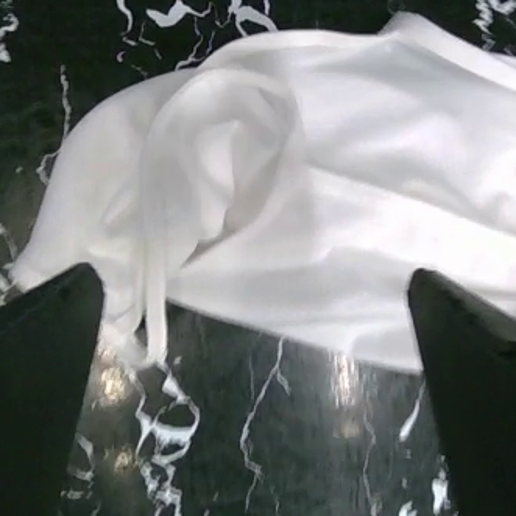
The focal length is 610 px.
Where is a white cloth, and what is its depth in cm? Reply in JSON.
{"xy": [268, 187], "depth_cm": 22.8}
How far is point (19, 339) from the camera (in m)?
0.111
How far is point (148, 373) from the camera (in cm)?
25.6
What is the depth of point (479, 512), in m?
0.109
